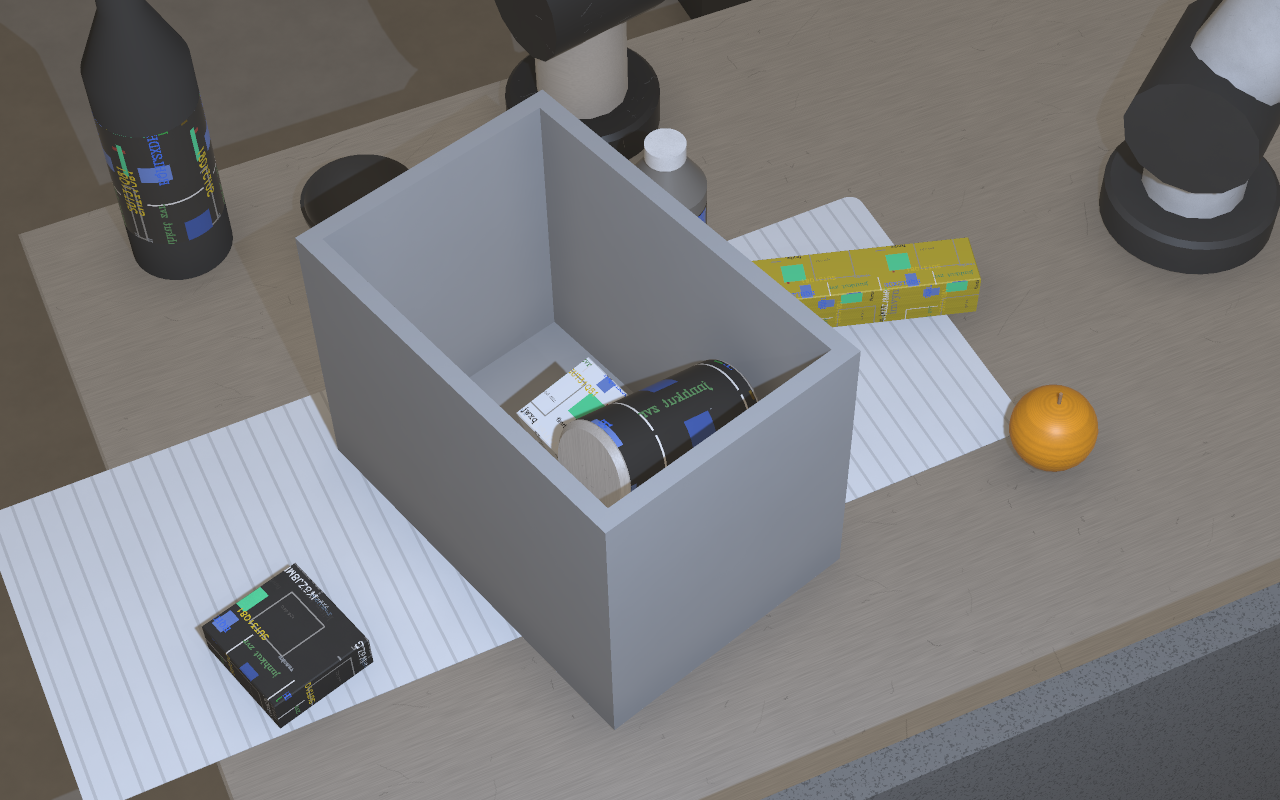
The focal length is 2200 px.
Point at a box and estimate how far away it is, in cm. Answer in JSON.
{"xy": [882, 281], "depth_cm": 158.7}
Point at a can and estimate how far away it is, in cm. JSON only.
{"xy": [652, 428], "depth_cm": 134.0}
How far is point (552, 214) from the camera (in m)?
1.51
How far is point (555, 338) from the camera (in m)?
1.60
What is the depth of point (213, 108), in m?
2.82
